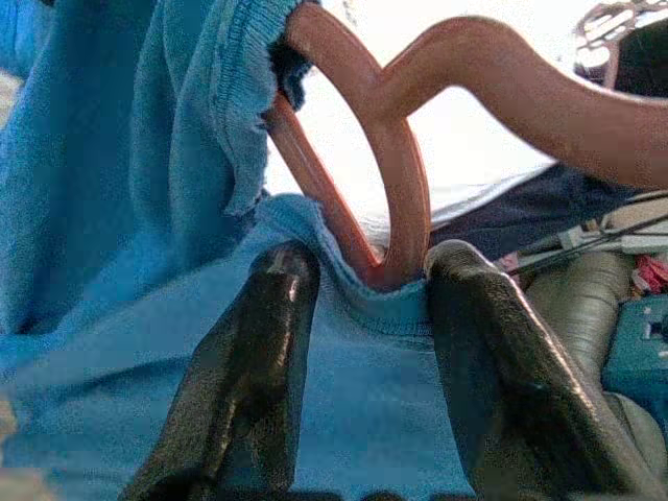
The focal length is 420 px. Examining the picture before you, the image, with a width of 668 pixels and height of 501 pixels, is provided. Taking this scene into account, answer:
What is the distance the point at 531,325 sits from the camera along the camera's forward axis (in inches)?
2.57

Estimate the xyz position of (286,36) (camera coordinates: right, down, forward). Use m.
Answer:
(-0.009, -0.042, 0.083)

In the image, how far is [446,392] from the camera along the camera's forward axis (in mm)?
79

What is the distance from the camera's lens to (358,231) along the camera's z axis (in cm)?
9.4

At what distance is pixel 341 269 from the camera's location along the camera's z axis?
0.093 meters

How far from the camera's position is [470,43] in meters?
0.063

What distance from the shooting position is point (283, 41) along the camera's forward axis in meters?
0.084

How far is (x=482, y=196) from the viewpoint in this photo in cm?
63.6

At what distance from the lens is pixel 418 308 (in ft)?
0.295

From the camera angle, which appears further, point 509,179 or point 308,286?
point 509,179

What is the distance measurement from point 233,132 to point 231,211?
1.23 inches

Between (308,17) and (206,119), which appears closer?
(308,17)

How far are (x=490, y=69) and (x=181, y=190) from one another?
0.096 meters

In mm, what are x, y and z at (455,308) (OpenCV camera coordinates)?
(22, 11, 75)

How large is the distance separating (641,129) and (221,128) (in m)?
0.083

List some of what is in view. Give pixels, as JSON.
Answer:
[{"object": "pink hanger", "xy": [402, 199]}]

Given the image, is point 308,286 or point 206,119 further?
point 206,119

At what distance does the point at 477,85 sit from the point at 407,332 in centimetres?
5.3
